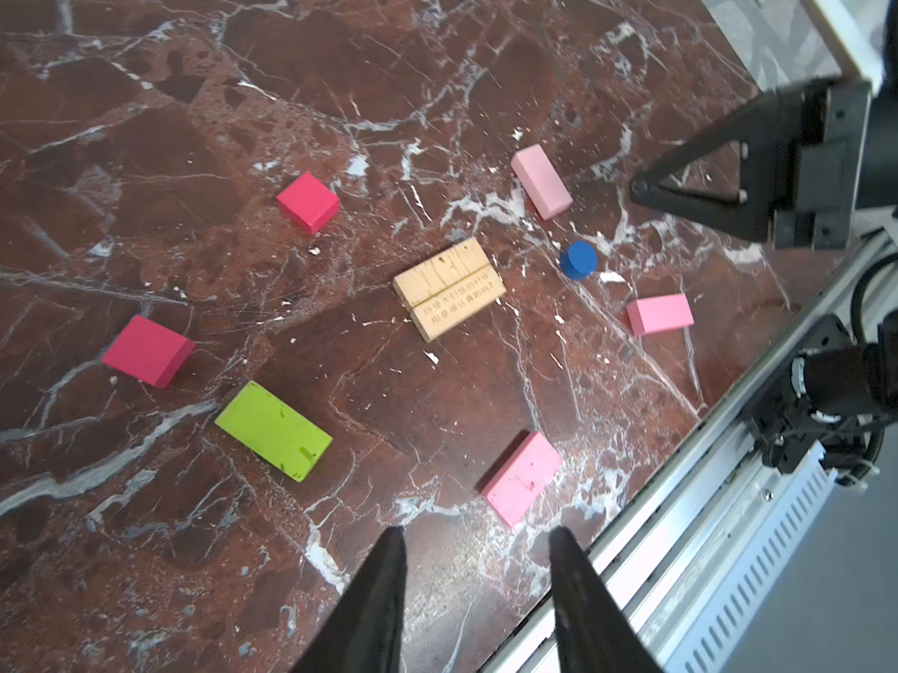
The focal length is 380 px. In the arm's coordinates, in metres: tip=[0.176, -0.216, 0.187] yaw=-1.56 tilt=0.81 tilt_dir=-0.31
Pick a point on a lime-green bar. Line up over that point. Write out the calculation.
Lime-green bar: pixel (273, 431)
Going straight down, the gripper lands at: (396, 494)
Error right in the image ≈ -0.078 m
Error up in the image ≈ 0.038 m
Image right, in the arm's axes = (cos(yaw), sin(yaw)) = (cos(-1.56), sin(-1.56)) = (0.011, -1.000)
Image up, in the arm's axes = (-sin(yaw), cos(yaw)) = (1.000, 0.011)
Move = error right · image right + error up · image up = -0.078 · (0.011, -1.000) + 0.038 · (1.000, 0.011) = (0.037, 0.078) m
Goal = tip + move = (0.176, -0.216) + (0.037, 0.078) = (0.213, -0.138) m
Distance to move = √(0.037² + 0.078²) = 0.086 m
Lined up already (within 0.02 m)? 0.086 ≥ 0.02, so no
